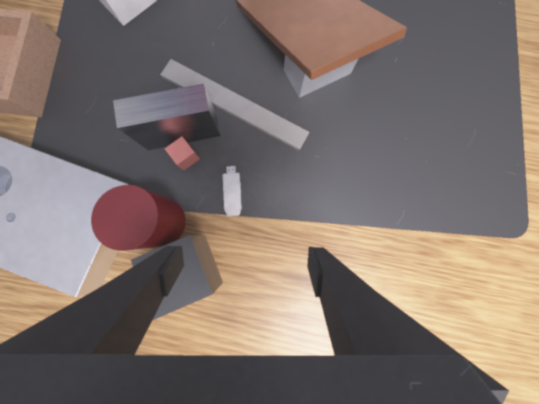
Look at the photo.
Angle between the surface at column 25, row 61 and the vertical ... 0 degrees
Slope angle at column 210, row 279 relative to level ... 89 degrees
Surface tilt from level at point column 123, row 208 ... 0 degrees
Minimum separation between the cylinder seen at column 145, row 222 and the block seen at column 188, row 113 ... 2 in
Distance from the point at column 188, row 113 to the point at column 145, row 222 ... 3 in
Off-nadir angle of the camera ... 8 degrees
